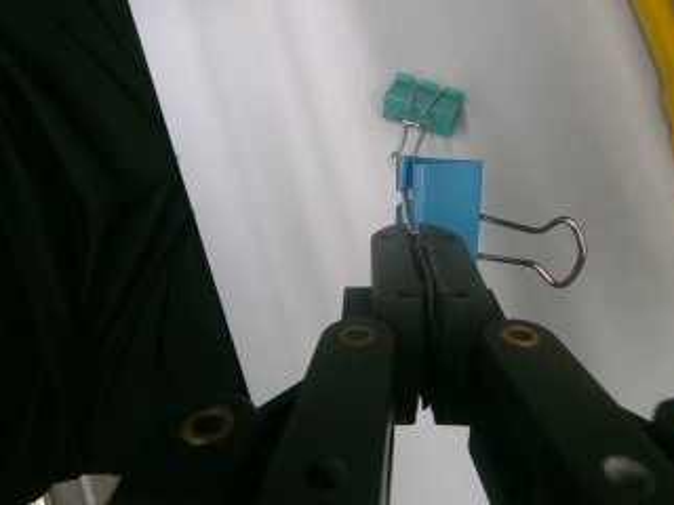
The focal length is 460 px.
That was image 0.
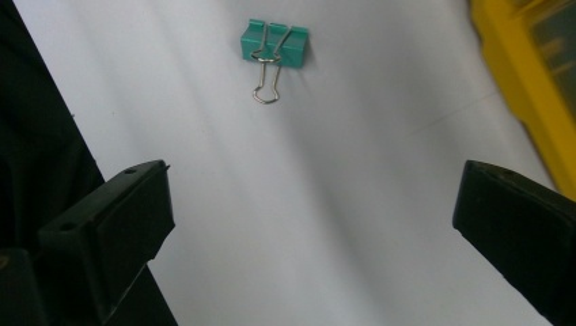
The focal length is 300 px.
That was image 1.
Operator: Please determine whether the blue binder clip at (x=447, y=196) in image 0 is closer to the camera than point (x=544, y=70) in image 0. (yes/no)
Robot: Yes.
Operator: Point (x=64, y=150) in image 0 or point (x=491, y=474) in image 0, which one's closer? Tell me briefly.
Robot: Looks like point (x=491, y=474) in image 0.
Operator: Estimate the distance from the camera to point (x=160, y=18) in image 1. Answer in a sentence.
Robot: I'd estimate 212 mm.
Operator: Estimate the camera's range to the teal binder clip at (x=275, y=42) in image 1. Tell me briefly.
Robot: Around 192 mm.
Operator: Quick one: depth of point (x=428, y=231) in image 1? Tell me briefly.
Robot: About 213 mm from the camera.
